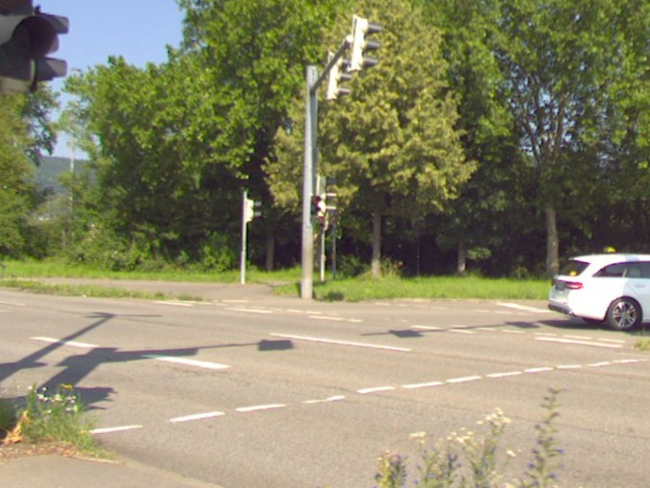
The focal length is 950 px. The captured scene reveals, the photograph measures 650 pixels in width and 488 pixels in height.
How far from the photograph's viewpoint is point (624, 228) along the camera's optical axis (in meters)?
56.6

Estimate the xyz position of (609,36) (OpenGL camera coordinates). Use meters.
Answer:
(11.08, 7.81, -35.55)

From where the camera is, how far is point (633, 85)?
35.1 meters

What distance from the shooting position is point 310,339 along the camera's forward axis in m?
16.3

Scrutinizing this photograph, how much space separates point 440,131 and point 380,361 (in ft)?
56.7

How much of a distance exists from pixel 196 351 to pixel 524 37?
1292 inches

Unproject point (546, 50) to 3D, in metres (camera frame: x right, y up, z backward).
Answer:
(9.87, 8.33, -41.04)

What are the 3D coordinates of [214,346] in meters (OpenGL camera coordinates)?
(-1.60, -1.47, -14.49)

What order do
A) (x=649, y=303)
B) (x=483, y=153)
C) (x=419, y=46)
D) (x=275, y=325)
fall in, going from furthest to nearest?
(x=483, y=153)
(x=419, y=46)
(x=275, y=325)
(x=649, y=303)

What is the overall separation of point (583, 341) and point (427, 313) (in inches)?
316

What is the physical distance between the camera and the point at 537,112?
49542 mm

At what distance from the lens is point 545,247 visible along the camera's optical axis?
52594mm

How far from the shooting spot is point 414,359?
12.7m

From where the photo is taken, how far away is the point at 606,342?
1634 centimetres

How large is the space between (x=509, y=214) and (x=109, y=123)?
63.7ft

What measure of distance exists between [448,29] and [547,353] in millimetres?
23988

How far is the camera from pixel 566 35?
35041 millimetres

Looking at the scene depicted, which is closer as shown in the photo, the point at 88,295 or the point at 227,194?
the point at 88,295

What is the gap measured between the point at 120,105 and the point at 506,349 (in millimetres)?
32078

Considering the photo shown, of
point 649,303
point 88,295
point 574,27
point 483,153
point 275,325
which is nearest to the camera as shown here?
point 649,303

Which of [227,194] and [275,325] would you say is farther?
[227,194]

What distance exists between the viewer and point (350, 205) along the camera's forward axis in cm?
2950

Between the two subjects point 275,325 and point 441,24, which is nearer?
point 275,325
